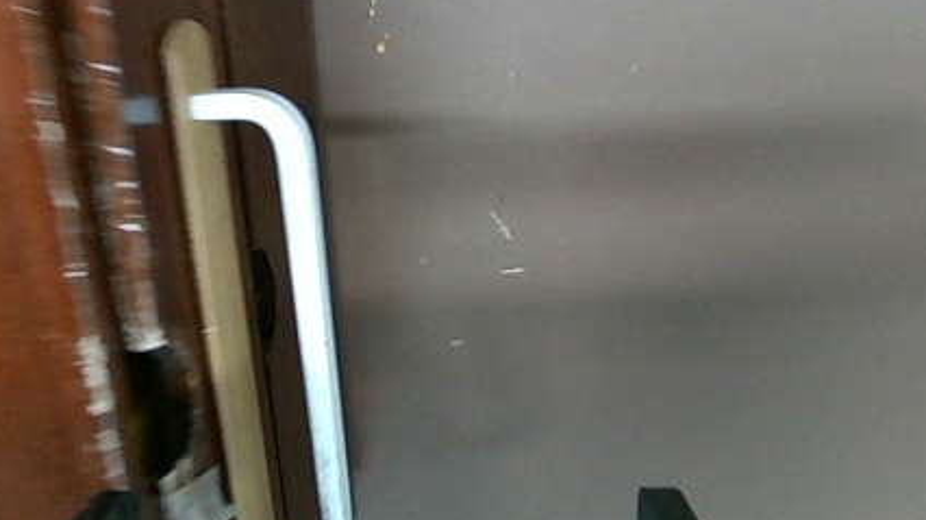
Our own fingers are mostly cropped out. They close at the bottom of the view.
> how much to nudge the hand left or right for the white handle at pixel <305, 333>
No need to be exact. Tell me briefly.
For the white handle at pixel <305, 333>: 31 millimeters left.
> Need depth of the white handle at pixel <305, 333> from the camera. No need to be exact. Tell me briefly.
I'd say 252 millimeters.
